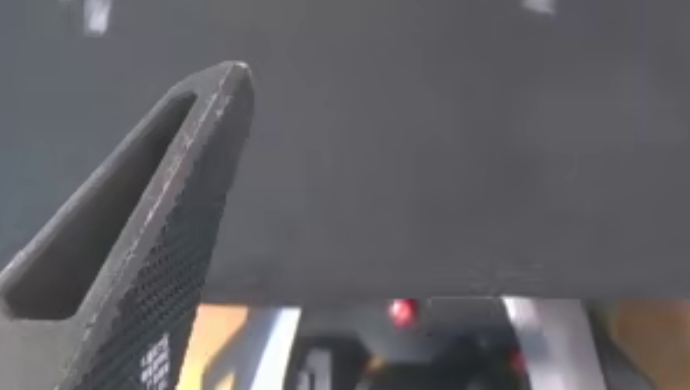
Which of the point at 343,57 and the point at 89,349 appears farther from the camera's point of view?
the point at 343,57

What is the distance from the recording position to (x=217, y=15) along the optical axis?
0.522 meters

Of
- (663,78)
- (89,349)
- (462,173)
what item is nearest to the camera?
(89,349)

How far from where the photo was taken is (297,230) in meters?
0.485

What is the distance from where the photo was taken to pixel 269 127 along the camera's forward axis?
49.8cm

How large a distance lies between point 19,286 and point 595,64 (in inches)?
14.91

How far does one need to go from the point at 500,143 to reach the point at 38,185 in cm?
33.4

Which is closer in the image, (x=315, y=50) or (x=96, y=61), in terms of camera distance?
(x=315, y=50)

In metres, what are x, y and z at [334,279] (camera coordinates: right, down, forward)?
(-0.004, 0.050, 0.472)

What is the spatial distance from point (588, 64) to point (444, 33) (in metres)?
0.091

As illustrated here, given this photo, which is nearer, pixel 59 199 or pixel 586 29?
pixel 586 29

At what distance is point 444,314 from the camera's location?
1.505 feet

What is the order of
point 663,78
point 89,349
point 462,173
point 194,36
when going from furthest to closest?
point 194,36 > point 462,173 > point 663,78 > point 89,349

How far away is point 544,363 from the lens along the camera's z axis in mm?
450

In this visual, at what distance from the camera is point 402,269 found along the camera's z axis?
0.454 metres

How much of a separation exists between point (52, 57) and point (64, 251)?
20.79 inches

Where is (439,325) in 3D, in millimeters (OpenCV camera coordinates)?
(58, 78, 461)

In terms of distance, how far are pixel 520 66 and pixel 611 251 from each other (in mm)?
118

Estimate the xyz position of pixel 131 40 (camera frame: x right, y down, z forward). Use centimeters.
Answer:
(-14.6, -10.9, 55.1)

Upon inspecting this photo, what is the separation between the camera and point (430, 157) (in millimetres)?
451

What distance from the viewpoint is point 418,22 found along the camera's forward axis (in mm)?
461

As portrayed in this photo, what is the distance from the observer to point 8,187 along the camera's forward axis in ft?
1.916

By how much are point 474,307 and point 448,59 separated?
149 mm
